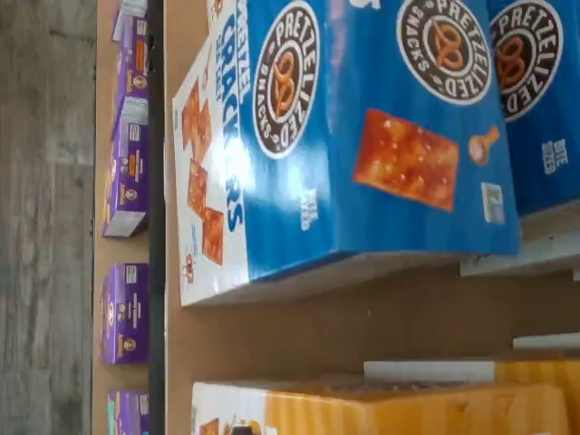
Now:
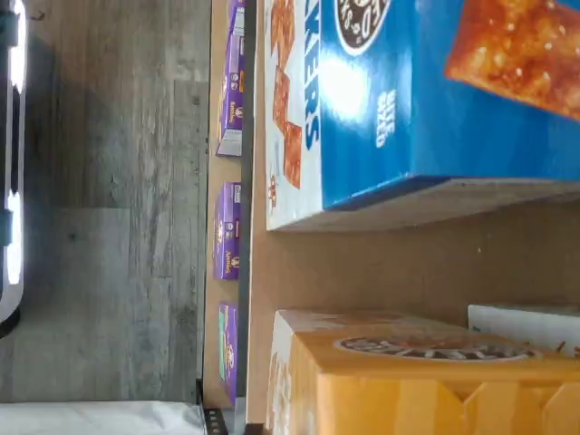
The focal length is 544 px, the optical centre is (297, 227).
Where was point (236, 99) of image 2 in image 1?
[127, 181]
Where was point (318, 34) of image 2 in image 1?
[238, 139]
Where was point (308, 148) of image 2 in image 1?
[231, 230]
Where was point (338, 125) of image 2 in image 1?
[263, 212]
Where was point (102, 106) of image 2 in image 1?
out of view
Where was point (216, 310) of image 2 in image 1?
[104, 399]
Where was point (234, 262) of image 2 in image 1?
[127, 345]
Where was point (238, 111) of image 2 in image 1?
[129, 193]
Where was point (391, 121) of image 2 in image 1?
[315, 211]
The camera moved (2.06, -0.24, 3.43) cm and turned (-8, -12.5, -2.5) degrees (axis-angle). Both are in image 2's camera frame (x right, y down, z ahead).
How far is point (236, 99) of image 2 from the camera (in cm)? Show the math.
Same point in image 1: (127, 181)
Lens distortion: small
Without the rotation = (127, 181) rotated by (8, 12.5, 2.5) degrees = (252, 102)
Shift in x = 252 - 236 = 16 px
Pixels from centre = 252 - 297 = -45 px
Depth = (focal length * move right - pixels from centre * move ahead) / shift = (544 * 2.06 - (-45) * 3.43) / 16 = (1120.64 - (-154.35)) / 16 = 1274.99 / 16 = 79.7 cm
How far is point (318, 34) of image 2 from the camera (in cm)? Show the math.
Same point in image 1: (238, 139)
Lens distortion: small
Without the rotation = (238, 139) rotated by (8, 12.5, 2.5) degrees = (363, 58)
Shift in x = 363 - 318 = 45 px
Pixels from centre = 363 - 297 = 66 px
Depth = (focal length * move right - pixels from centre * move ahead) / shift = (544 * 2.06 - 66 * 3.43) / 45 = (1120.64 - 226.38) / 45 = 894.26 / 45 = 19.9 cm
